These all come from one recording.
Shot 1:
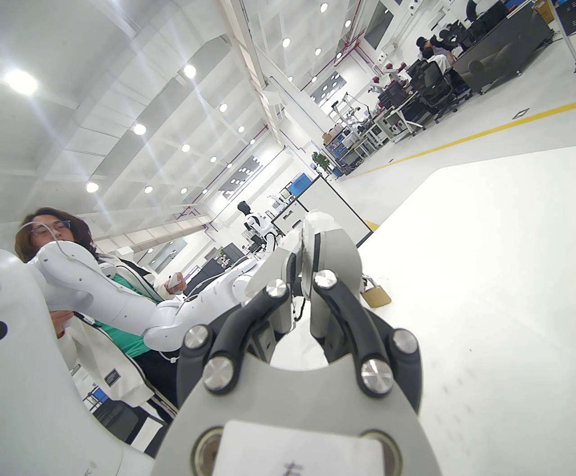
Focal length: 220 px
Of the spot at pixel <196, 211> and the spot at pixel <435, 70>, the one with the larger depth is the spot at pixel <196, 211>.
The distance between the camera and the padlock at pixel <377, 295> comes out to 0.4 m.
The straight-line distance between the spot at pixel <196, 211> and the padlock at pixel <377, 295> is 7.0 m.
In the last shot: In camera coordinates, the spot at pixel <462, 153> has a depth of 2.2 m.
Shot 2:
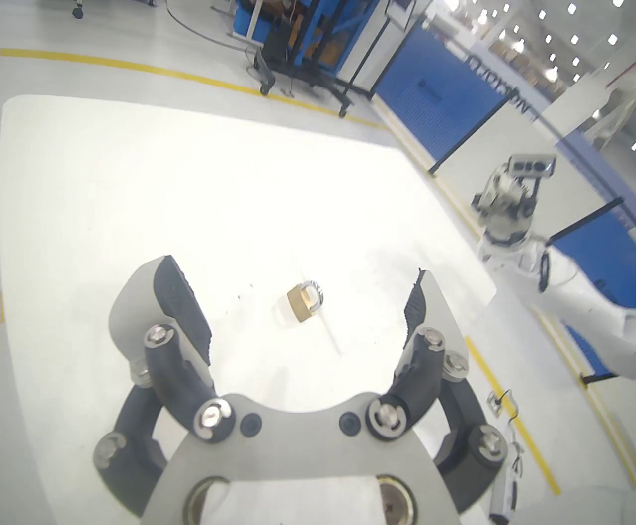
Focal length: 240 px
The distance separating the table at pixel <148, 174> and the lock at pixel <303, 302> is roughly 0.3 m.
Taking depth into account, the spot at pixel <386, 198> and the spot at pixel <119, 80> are 1.7 m apart.
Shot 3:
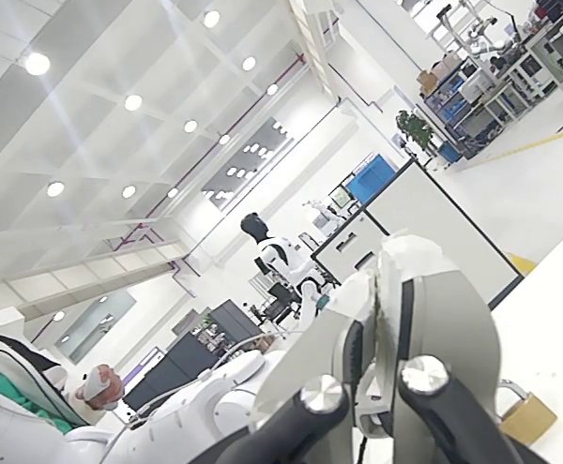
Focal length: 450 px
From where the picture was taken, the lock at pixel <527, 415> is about 0.3 m away.
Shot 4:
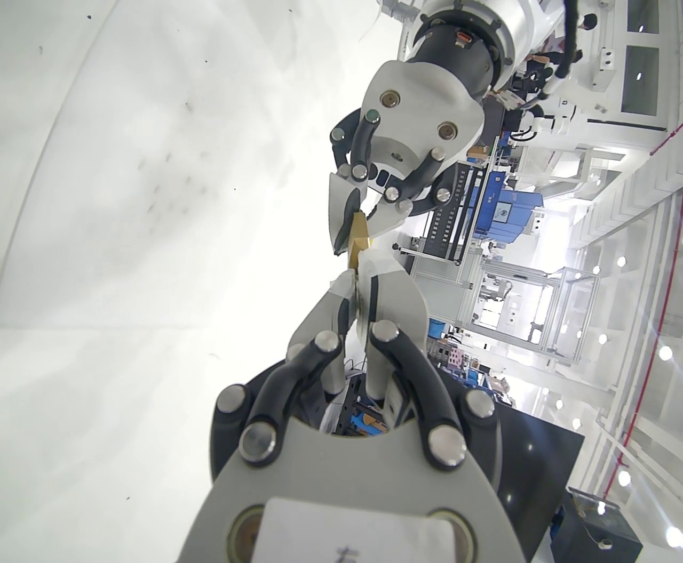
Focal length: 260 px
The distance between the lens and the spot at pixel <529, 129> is 3.2 m.
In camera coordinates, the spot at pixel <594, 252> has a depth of 6.1 m.
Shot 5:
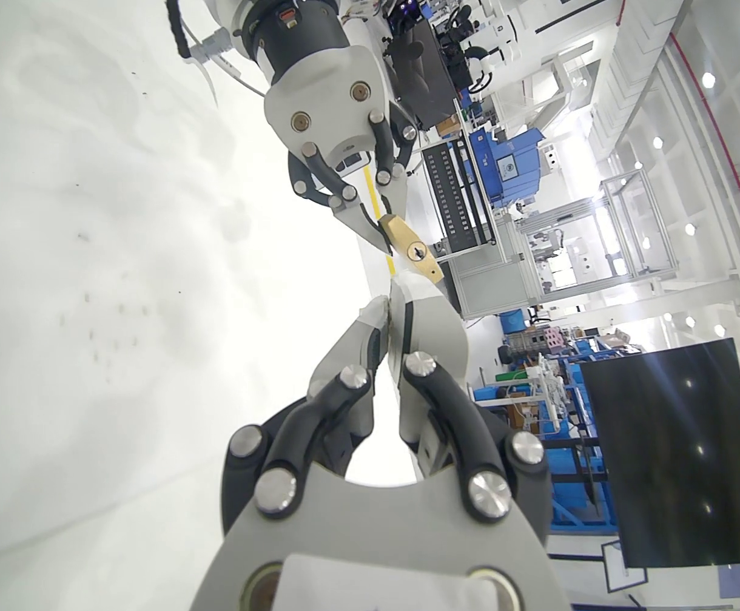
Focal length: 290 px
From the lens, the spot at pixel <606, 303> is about 5.2 m away.
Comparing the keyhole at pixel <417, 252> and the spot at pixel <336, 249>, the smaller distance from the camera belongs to the keyhole at pixel <417, 252>.
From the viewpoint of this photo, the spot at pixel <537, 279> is 2.6 m away.
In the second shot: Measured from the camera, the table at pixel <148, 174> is 0.3 m away.
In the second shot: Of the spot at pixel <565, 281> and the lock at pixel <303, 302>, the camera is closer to the lock at pixel <303, 302>.
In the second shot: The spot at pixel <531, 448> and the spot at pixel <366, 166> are 2.1 m apart.
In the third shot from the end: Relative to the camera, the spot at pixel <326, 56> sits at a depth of 6.4 m.
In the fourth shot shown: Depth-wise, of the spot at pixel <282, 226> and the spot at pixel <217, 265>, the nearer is the spot at pixel <217, 265>.
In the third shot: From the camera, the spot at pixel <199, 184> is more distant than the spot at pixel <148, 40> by 1.9 m.
